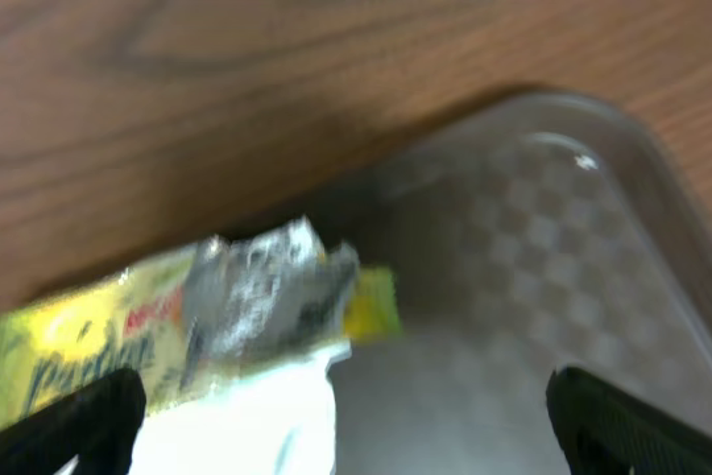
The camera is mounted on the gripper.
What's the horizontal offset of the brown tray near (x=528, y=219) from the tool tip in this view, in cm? The side offset from the fingertips to the brown tray near (x=528, y=219) works out to 7.7 centimeters right.
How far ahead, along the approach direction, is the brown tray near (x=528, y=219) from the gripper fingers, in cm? Only counting the approach direction, the brown tray near (x=528, y=219) is forward of the fingertip plane by 9.7 centimeters.
